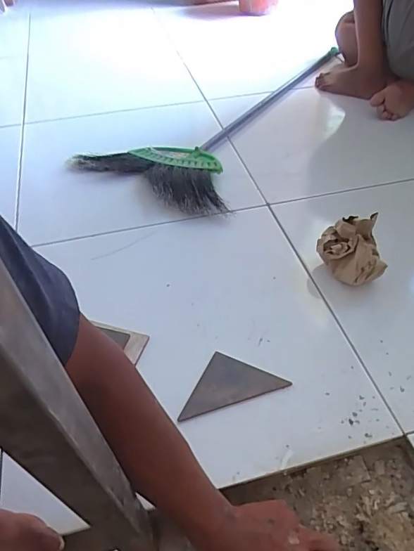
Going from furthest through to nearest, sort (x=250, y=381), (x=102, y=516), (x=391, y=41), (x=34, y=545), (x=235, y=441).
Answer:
(x=391, y=41) → (x=250, y=381) → (x=235, y=441) → (x=34, y=545) → (x=102, y=516)

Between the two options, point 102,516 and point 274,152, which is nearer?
point 102,516

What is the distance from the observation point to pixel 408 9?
1041 mm

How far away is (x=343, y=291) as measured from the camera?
71.9 centimetres

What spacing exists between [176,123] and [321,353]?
97.7 centimetres

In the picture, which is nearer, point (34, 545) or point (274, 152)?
point (34, 545)

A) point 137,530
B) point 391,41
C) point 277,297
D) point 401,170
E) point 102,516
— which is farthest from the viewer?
point 401,170

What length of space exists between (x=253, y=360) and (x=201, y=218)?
1.126ft

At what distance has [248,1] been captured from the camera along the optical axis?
1.848 metres

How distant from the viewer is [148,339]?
2.089ft

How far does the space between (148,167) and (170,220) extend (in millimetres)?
170

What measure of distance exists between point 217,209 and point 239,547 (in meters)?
0.585

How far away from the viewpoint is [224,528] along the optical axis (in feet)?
1.417

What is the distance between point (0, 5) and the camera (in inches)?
73.90

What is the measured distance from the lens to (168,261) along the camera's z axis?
2.585 feet

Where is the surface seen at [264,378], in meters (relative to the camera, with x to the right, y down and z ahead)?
(0.081, 0.145, 0.593)

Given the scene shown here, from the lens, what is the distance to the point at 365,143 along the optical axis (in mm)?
1273

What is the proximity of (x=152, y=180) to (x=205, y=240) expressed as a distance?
7.58 inches

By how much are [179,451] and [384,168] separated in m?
1.211

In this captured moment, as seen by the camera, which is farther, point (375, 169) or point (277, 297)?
point (375, 169)

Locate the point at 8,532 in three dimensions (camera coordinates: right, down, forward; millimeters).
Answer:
(-211, 273, 446)

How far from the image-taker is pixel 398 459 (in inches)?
22.04

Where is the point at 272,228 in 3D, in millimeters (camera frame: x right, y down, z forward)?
(131, -94, 837)
